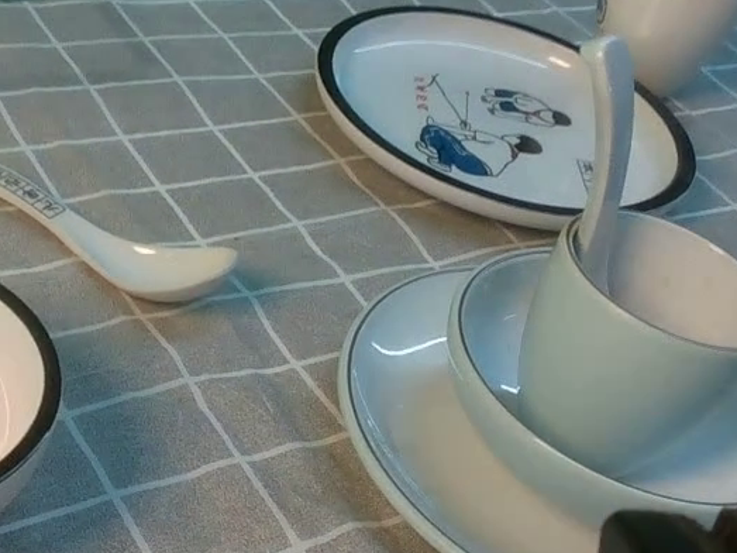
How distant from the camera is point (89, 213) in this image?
1.712 ft

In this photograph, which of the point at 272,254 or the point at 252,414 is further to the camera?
the point at 272,254

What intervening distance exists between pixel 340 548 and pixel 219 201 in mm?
191

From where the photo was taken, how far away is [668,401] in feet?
1.38

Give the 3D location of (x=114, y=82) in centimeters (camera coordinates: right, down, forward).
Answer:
(-12.2, -9.4, 60.8)

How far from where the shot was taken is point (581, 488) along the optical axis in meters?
0.41

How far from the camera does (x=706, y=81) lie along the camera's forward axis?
79.4cm

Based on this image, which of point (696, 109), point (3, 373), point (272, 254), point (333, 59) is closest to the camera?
point (3, 373)

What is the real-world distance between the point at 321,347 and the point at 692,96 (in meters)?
0.36

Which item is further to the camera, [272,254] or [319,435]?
[272,254]

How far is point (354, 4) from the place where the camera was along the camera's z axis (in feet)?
2.45

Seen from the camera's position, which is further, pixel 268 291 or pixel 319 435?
pixel 268 291

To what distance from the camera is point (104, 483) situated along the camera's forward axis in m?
0.41

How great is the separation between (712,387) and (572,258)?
0.06 m

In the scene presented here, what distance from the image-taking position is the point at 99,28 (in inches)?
25.28

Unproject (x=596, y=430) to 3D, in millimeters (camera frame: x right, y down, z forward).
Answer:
(74, 51, 432)

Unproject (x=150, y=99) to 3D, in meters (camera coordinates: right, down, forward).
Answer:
(-0.105, -0.086, 0.606)

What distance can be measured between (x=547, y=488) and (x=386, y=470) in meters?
0.05

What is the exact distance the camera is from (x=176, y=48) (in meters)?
0.65

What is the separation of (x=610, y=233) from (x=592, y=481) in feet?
0.28

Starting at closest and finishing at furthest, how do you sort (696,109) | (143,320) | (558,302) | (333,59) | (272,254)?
(558,302) < (143,320) < (272,254) < (333,59) < (696,109)

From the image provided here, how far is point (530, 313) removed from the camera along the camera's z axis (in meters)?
0.45
